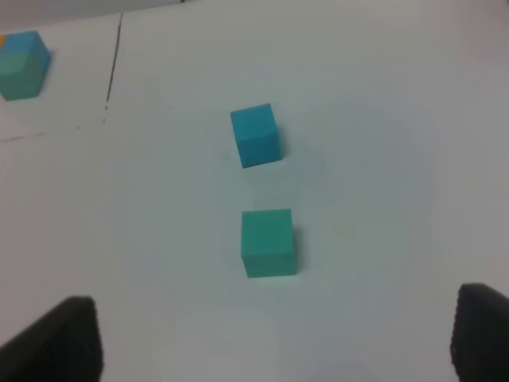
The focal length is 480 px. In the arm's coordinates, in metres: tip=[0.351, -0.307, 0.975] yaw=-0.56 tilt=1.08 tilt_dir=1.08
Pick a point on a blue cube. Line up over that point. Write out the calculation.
Blue cube: at (254, 134)
Where the gripper would land: below the picture
Offset right in the picture ≈ -0.025 m
Offset up in the picture ≈ 0.270 m
Picture right, in the arm's axes = (cos(yaw), sin(yaw)) = (cos(-0.56), sin(-0.56)) = (0.847, -0.531)
Picture up, in the arm's axes = (-sin(yaw), cos(yaw)) = (0.531, 0.847)
Move = offset right × picture right + offset up × picture up = -0.025 × (0.847, -0.531) + 0.270 × (0.531, 0.847) = (0.122, 0.242) m
New position = tip + move = (0.351, -0.307) + (0.122, 0.242) = (0.473, -0.065) m
Distance to move = √(0.122² + 0.242²) = 0.271 m
Lined up already (within 0.02 m)? 0.271 ≥ 0.02, so no
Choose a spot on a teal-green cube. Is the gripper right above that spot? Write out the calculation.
Teal-green cube: at (270, 243)
Where the gripper would land: below the picture
Offset right in the picture ≈ -0.016 m
Offset up in the picture ≈ 0.154 m
Picture right, in the arm's axes = (cos(yaw), sin(yaw)) = (cos(-0.56), sin(-0.56)) = (0.847, -0.531)
Picture up, in the arm's axes = (-sin(yaw), cos(yaw)) = (0.531, 0.847)
Move = offset right × picture right + offset up × picture up = -0.016 × (0.847, -0.531) + 0.154 × (0.531, 0.847) = (0.068, 0.139) m
New position = tip + move = (0.351, -0.307) + (0.068, 0.139) = (0.419, -0.168) m
Distance to move = √(0.068² + 0.139²) = 0.155 m
Lined up (within 0.02 m)? 0.155 ≥ 0.02, so no
